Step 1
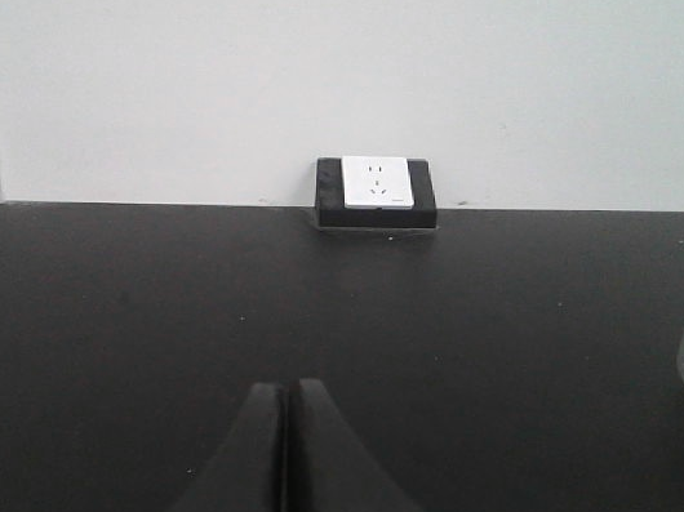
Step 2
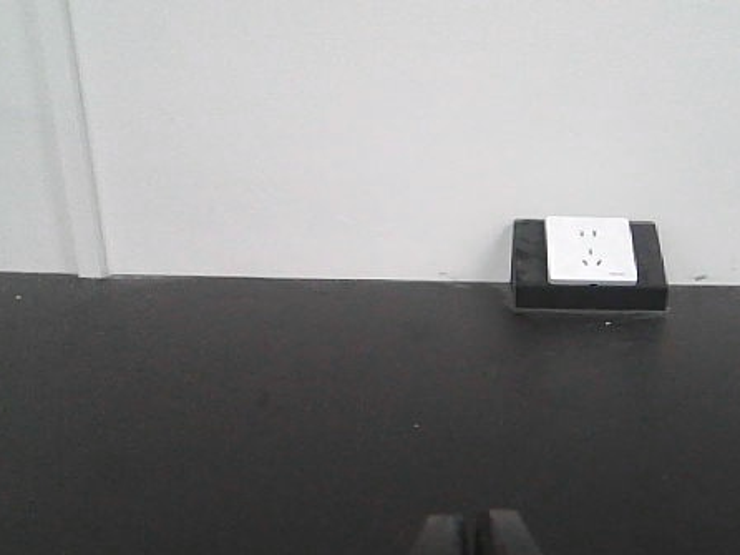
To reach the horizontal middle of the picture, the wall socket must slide left.
